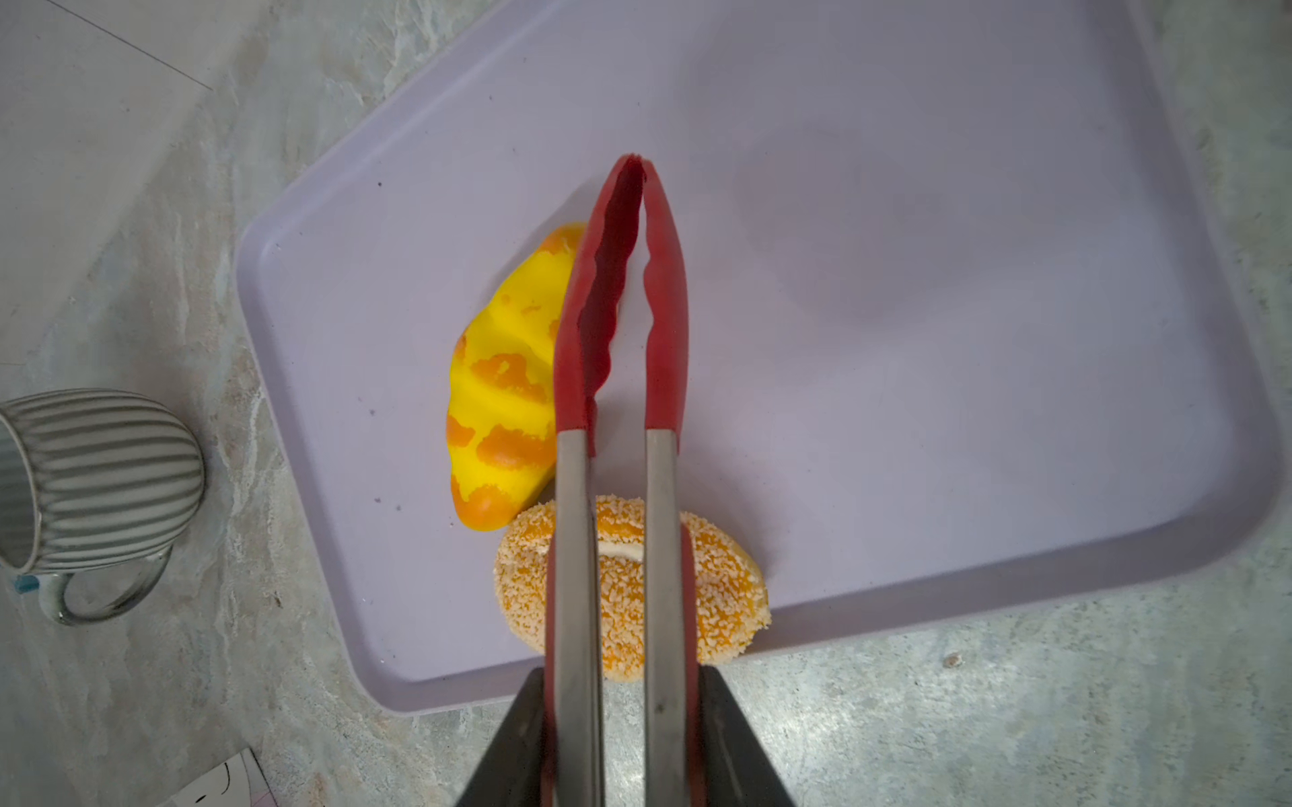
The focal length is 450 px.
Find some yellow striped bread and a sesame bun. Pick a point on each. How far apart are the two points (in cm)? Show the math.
Yellow striped bread: pixel (503, 391), depth ~ 17.5 cm
Sesame bun: pixel (728, 593), depth ~ 15.6 cm
Difference in the image plane ~ 10.6 cm
Depth difference = 17.5 - 15.6 = 1.9 cm
Distance = sqrt(difference in the image plane**2 + depth difference**2) = sqrt(10.6**2 + 1.9**2) = 10.8 cm
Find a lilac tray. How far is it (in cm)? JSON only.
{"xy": [910, 280], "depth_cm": 15.7}
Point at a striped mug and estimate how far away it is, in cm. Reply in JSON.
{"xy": [92, 482], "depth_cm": 24.6}
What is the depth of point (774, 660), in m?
0.188
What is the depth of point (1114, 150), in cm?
13.7
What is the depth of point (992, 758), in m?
0.164
